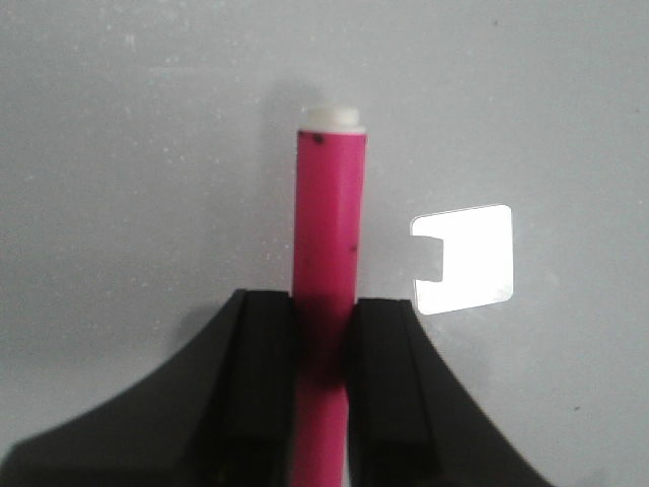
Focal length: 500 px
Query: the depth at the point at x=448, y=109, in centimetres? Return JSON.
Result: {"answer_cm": 11.9}
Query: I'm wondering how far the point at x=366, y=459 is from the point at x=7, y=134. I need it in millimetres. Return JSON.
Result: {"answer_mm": 96}
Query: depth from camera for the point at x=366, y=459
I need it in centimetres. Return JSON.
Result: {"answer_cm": 7.4}
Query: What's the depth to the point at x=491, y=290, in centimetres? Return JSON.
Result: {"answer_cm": 13.2}
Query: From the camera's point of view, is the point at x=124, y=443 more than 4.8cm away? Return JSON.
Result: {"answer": true}
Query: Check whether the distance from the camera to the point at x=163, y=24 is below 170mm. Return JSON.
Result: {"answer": true}
